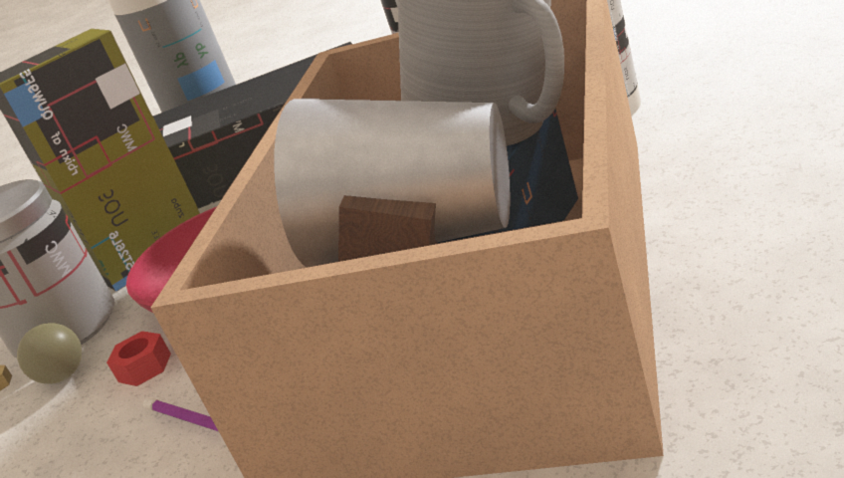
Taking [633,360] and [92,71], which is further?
[92,71]

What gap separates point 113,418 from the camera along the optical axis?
22.22 inches

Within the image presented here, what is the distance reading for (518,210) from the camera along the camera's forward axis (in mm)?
541

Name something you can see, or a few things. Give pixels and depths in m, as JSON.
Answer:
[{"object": "ball", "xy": [49, 354], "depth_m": 0.598}, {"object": "mug", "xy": [484, 57], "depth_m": 0.500}]

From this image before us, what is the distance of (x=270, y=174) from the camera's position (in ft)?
1.715

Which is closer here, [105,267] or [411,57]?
[411,57]

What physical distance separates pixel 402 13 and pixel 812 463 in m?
0.305

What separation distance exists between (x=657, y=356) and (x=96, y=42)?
44.6 centimetres

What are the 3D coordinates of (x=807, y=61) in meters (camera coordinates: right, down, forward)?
(0.283, -0.131, 0.687)

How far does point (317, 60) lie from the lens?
25.26 inches

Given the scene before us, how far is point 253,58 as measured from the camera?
3.755 ft

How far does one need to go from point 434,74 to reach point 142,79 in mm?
807

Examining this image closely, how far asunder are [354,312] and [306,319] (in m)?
0.022

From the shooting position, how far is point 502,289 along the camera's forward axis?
37.4cm

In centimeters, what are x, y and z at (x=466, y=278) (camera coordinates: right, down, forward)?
(1.8, 1.6, 37.3)

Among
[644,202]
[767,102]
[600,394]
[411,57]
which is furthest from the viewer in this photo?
[767,102]

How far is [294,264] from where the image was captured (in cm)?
53.2

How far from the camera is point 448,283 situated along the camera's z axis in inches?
14.81
